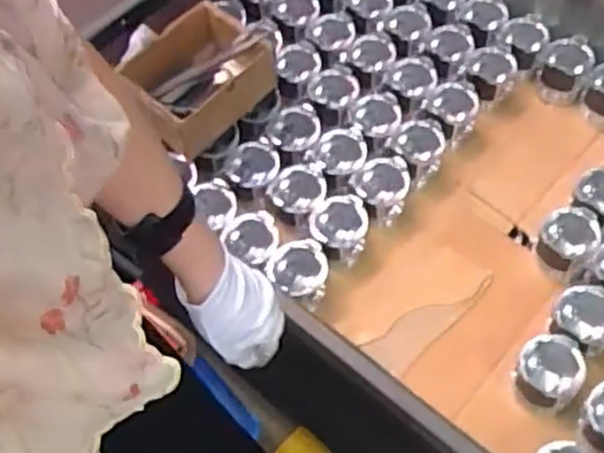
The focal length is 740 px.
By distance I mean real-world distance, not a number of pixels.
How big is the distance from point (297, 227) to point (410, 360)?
0.249 meters

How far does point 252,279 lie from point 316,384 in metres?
0.456

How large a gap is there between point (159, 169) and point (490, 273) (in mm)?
684

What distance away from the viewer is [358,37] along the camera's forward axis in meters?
1.258

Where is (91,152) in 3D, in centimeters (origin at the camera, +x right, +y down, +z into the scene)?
(-9.1, -3.2, 32.2)

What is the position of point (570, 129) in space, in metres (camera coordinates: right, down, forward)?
(0.449, -0.163, 1.224)

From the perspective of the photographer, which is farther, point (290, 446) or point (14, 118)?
point (290, 446)

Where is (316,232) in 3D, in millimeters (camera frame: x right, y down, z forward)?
(22, 9, 1075)

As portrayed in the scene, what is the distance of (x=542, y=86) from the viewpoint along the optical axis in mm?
1246

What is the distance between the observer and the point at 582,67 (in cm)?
120.7

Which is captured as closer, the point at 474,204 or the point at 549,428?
the point at 549,428

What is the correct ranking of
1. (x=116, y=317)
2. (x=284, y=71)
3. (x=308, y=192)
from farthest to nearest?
(x=284, y=71) > (x=308, y=192) > (x=116, y=317)

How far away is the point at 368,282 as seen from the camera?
1.105 metres

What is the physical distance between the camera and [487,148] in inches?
50.21

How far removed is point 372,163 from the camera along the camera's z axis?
112.5 centimetres

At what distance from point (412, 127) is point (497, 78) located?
0.571ft

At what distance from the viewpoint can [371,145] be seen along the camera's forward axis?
1164 millimetres

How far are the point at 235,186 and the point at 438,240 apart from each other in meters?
0.333

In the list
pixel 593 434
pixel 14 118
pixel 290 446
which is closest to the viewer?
pixel 14 118

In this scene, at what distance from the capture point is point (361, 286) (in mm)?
1101

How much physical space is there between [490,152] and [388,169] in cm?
25.3

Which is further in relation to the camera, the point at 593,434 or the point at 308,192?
the point at 308,192

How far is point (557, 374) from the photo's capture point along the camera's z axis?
978mm
